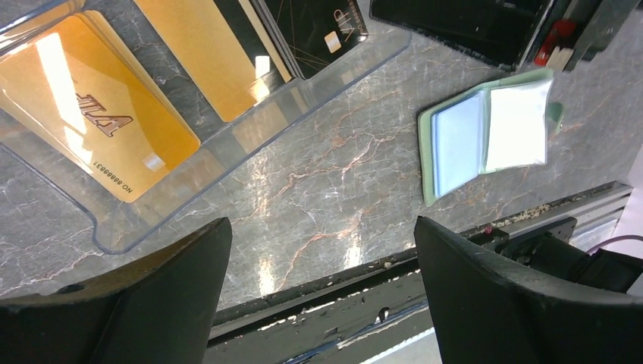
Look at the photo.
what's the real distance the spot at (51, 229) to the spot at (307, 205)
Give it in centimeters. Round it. 17 centimetres
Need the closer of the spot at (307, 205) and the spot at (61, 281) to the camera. the spot at (61, 281)
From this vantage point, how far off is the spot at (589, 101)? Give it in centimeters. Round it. 43 centimetres
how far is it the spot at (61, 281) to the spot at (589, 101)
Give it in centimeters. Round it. 59 centimetres
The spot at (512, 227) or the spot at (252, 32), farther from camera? the spot at (512, 227)
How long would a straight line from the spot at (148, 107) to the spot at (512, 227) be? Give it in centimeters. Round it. 47 centimetres
